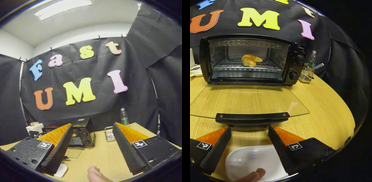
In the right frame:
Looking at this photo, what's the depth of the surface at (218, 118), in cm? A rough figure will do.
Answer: Maybe 9 cm.
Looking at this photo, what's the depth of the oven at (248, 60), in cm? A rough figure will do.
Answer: Maybe 21 cm.
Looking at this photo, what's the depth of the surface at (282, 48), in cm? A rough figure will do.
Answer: Maybe 24 cm.
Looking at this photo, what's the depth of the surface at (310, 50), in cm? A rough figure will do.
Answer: Maybe 64 cm.
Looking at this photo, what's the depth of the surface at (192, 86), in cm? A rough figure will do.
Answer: Maybe 16 cm.
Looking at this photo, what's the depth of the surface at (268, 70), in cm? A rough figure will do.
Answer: Maybe 25 cm.
